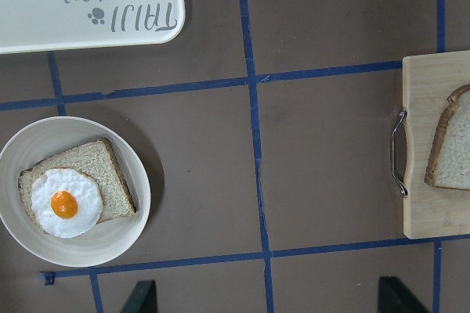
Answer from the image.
Straight-line range from the fingertips to the bread near <458, 155>: 0.394 meters.
For the TCP to aim directly at the plate near <52, 135>, the required in-plane correction is 0.245 meters left and 0.050 meters up.
The side-to-side move that centers the gripper on the fried egg is 0.227 meters left.
To be level with the plate near <52, 135>, the gripper must still advance 0.302 meters.
